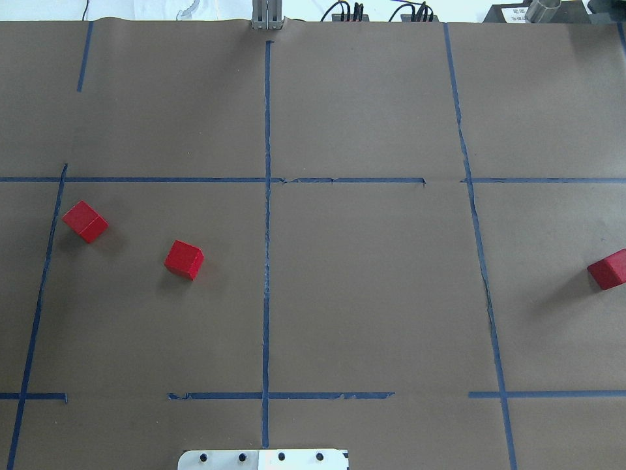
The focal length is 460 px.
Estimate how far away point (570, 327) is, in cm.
80.2
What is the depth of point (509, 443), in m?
0.736
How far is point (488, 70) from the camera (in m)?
0.993
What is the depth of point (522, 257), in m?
0.847
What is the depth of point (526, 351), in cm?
78.8
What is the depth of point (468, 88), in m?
0.978
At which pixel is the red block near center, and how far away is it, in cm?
(184, 259), 78.8 cm
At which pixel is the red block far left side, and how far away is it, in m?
(90, 225), 0.807 m
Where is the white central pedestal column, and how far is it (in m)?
(208, 459), 0.711 m
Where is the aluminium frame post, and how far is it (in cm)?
(266, 15), 98.9 cm
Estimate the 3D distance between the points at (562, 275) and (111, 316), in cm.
81.5
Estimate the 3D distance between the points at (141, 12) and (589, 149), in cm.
110.3
